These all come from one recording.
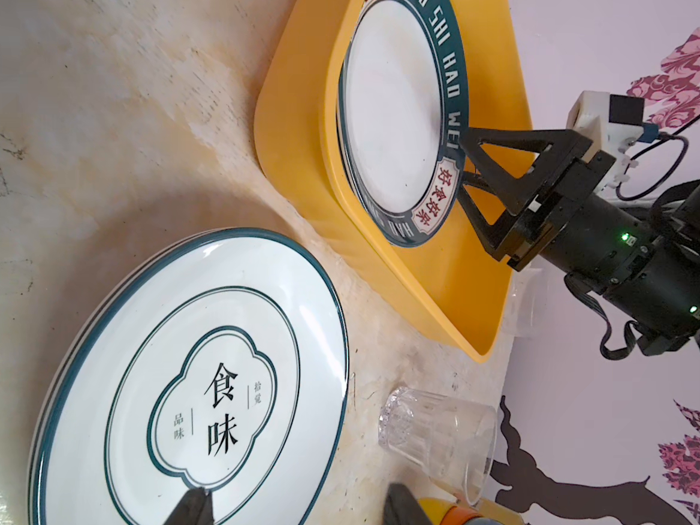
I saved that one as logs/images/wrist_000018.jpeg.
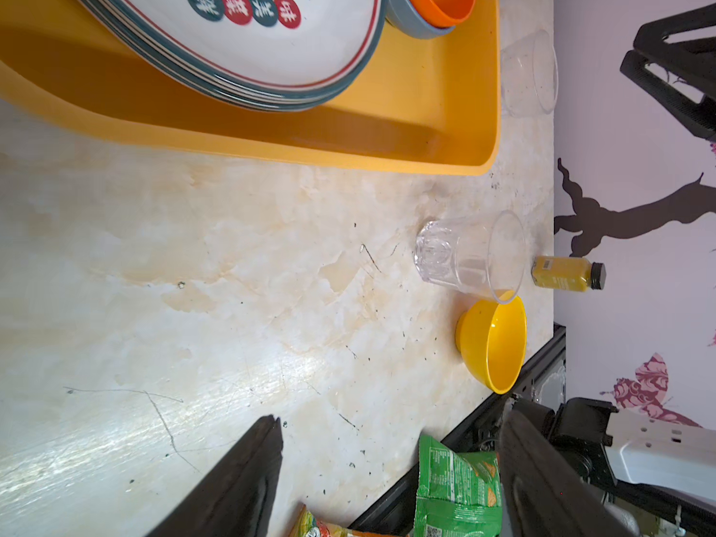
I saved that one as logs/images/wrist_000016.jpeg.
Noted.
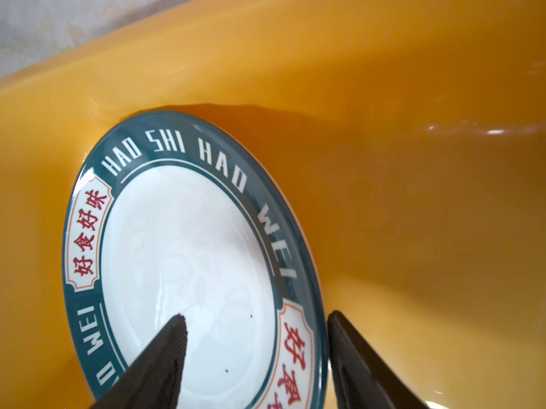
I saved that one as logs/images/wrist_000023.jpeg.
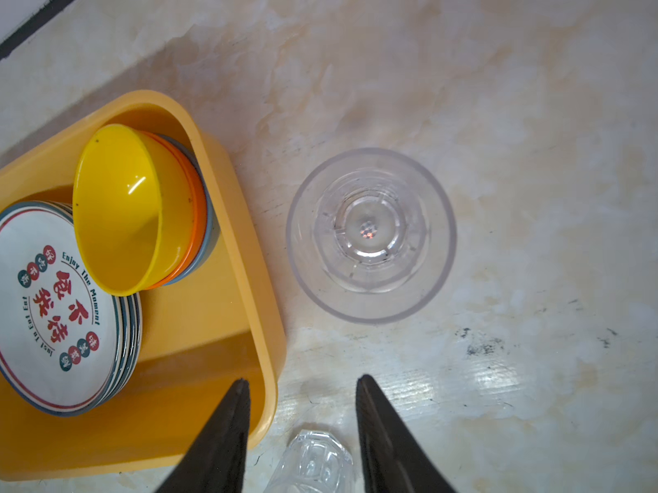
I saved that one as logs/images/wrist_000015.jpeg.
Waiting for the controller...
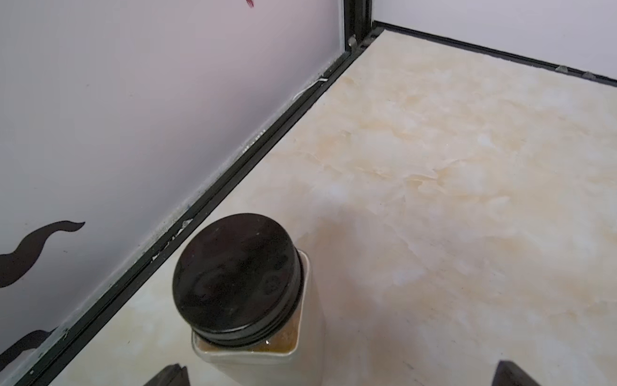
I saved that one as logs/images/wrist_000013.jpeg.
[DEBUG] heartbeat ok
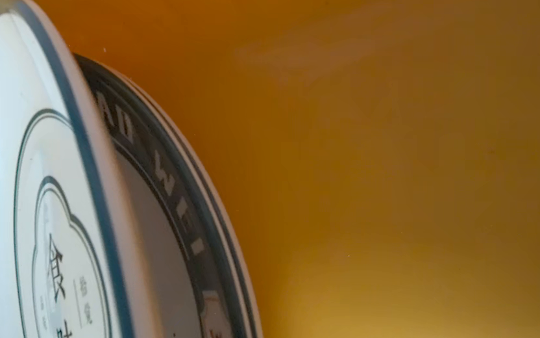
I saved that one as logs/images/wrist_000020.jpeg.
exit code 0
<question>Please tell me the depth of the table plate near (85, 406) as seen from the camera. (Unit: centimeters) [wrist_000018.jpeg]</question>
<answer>Somewhere near 14.7 cm.</answer>
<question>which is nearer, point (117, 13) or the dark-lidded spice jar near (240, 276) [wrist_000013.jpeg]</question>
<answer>The dark-lidded spice jar near (240, 276) is the nearer one.</answer>
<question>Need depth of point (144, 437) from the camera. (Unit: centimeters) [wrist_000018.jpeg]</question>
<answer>17.9 cm.</answer>
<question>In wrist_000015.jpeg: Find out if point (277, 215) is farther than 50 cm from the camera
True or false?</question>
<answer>False.</answer>
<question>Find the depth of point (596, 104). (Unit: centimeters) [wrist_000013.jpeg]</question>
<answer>29.1 cm.</answer>
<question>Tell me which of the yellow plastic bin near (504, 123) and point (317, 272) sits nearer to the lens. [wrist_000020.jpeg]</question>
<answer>The yellow plastic bin near (504, 123), by the look of it.</answer>
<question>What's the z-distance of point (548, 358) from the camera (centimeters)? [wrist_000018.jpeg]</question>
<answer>Estimated at 85.5 cm.</answer>
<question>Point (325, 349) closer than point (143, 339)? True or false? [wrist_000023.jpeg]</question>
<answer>True.</answer>
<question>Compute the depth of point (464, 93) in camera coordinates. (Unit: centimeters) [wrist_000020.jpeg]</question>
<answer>Roughly 11.6 cm from the viewpoint.</answer>
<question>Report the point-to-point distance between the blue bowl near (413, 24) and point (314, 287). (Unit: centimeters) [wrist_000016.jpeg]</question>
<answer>Just about 22.5 cm.</answer>
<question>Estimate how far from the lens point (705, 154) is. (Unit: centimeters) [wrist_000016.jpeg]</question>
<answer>49.0 cm, roughly.</answer>
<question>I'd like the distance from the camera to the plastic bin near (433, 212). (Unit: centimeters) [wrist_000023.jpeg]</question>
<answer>That's 10.3 cm.</answer>
